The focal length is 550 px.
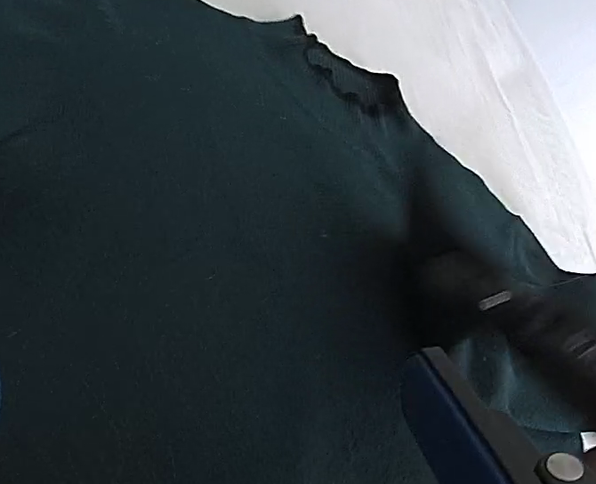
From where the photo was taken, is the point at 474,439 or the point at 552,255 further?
the point at 552,255

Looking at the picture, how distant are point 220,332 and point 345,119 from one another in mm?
206

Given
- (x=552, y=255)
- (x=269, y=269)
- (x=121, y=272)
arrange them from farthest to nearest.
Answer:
(x=552, y=255) → (x=269, y=269) → (x=121, y=272)

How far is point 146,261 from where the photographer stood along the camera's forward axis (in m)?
0.203

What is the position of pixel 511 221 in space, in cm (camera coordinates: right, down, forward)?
(19.9, -1.6, 48.1)

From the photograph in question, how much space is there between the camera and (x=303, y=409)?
22.7 cm

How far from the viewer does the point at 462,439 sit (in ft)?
0.324

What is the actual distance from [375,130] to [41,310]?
287mm

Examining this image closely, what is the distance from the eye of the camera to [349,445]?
236mm

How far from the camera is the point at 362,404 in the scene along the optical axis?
0.826ft

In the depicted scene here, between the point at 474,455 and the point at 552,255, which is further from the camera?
the point at 552,255

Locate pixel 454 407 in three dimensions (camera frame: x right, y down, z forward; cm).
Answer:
(3.2, 3.3, 10.4)

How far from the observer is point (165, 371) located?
19.1 cm

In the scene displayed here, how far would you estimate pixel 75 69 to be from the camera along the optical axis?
0.706 feet

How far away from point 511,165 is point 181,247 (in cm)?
48.5

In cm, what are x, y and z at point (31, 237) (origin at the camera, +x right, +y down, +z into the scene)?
(-9.2, -0.1, 17.3)

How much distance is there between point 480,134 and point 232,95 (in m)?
0.373

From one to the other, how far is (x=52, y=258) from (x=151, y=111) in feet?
0.295

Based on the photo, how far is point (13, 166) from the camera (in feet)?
0.578

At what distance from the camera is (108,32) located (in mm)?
239

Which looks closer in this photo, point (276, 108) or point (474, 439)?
point (474, 439)

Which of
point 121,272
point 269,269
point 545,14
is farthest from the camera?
point 545,14

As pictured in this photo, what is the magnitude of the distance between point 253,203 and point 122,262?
79 mm
